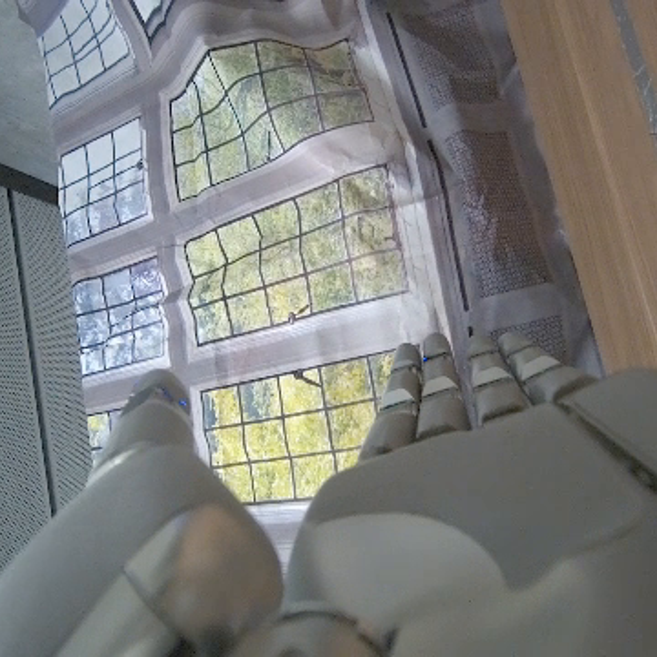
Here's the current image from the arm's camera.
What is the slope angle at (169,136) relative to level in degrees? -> About 84 deg
